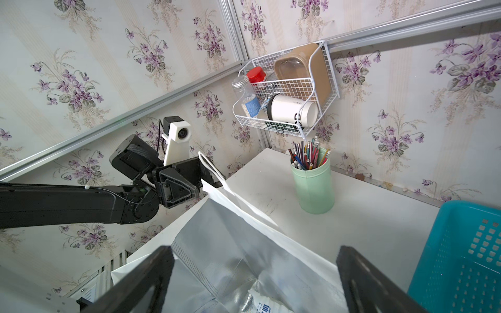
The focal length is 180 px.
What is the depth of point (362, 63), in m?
0.450
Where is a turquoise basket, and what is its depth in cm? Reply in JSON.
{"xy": [456, 279], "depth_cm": 31.5}
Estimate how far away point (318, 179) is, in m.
0.448
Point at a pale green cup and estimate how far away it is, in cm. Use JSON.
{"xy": [314, 183], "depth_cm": 45.4}
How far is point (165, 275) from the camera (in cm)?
9.1
